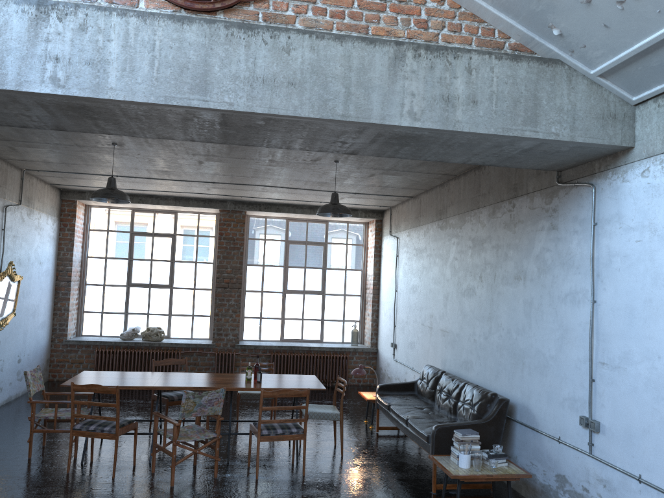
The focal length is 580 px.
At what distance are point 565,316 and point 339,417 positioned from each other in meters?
3.17

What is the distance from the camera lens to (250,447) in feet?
22.2

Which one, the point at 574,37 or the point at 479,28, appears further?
the point at 479,28

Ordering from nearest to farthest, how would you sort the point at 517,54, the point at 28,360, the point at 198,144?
the point at 517,54
the point at 198,144
the point at 28,360

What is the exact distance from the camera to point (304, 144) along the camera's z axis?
5137 mm

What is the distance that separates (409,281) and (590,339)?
18.5ft

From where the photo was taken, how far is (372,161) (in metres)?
7.87

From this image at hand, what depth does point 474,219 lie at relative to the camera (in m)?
7.89

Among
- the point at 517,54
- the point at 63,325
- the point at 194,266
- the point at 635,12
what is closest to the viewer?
the point at 635,12

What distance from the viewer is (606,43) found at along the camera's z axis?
168 inches

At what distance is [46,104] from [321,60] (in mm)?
2071

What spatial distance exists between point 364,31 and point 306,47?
1.71 ft

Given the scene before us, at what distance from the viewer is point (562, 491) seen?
5.49 m

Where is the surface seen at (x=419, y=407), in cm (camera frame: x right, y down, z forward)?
(117, 212, 768)

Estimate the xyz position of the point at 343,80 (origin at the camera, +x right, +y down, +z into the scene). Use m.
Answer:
(0.09, -1.28, 4.36)

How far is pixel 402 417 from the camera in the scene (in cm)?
723

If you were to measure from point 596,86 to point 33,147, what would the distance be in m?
7.08

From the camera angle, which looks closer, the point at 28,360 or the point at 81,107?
the point at 81,107

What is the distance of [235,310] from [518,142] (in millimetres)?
8669

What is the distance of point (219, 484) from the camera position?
6.14 m

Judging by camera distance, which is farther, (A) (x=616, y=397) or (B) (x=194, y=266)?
(B) (x=194, y=266)

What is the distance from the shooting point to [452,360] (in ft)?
27.6

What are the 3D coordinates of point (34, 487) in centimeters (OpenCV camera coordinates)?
(-302, 242, 584)
